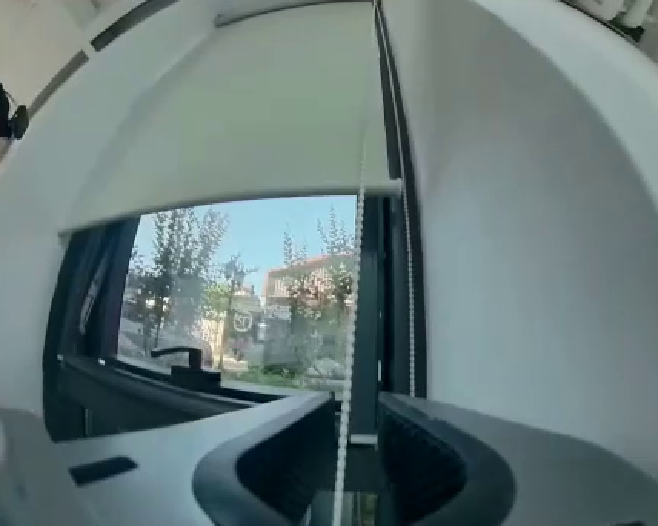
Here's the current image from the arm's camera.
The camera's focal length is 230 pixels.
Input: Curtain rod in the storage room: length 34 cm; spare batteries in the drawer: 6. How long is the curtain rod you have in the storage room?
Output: 34 cm
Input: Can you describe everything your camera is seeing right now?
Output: I'm looking up at a dark-framed window set between pale walls, with a light roller blind pulled partway down and a beaded chain hanging in front. Through the glass there are trees, a reddish building and blue sky. My gripper's jaws are at the bottom of the view, on either side of the chain.
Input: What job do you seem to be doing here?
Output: Probably gripping the beaded chain to move the blind.
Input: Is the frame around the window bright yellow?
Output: No, the frame is dark.
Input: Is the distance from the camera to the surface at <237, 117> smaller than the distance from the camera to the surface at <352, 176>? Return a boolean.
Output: False
